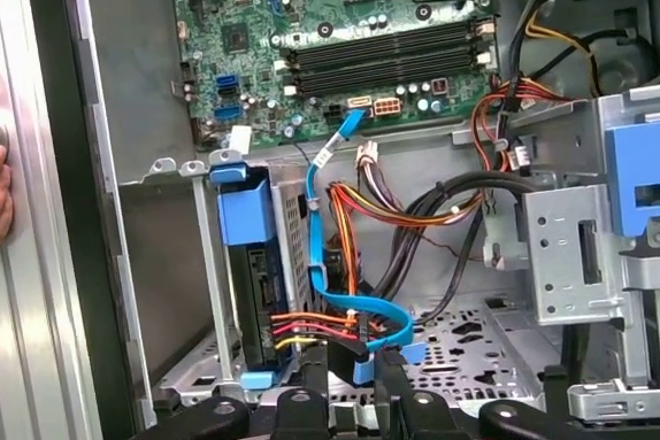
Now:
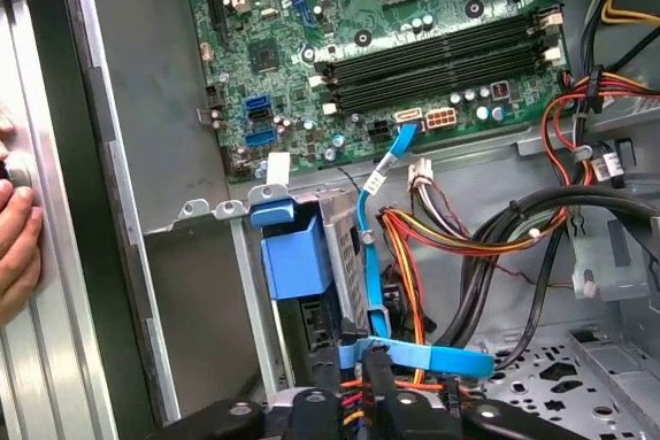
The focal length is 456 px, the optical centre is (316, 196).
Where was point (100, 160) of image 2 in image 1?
[84, 119]
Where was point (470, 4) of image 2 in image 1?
[420, 7]
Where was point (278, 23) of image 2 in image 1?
[250, 9]
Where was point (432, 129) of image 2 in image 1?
[379, 115]
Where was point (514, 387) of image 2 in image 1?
[429, 339]
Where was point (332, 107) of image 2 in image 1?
[293, 89]
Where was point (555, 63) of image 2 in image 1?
[488, 66]
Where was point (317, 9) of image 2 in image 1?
[286, 0]
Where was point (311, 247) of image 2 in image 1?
[258, 204]
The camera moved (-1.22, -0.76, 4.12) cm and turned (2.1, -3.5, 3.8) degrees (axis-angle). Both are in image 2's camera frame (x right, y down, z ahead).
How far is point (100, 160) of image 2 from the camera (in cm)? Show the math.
Same point in image 1: (84, 119)
Lens distortion: small
Corrected for the turn = (84, 119) rotated by (-2.1, 3.5, -3.8) degrees = (115, 152)
Parallax in x = 115 - 100 = 15 px
Pixels from centre = 115 - 316 = -201 px
Depth = (focal length * move right - pixels from centre * move ahead) / parallax = (456 * (-1.22) - (-201) * 4.12) / 15 = (-556.32 - (-828.12)) / 15 = 271.8 / 15 = 18.1 cm
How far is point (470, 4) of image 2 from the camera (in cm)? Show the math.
Same point in image 1: (420, 7)
Lens distortion: small
Corrected for the turn = (420, 7) rotated by (-2.1, 3.5, -3.8) degrees = (436, 16)
Parallax in x = 436 - 470 = -34 px
Pixels from centre = 436 - 316 = 120 px
Depth = (focal length * move right - pixels from centre * move ahead) / parallax = (456 * (-1.22) - 120 * 4.12) / (-34) = (-556.32 - 494.4) / (-34) = -1050.72 / (-34) = 30.9 cm
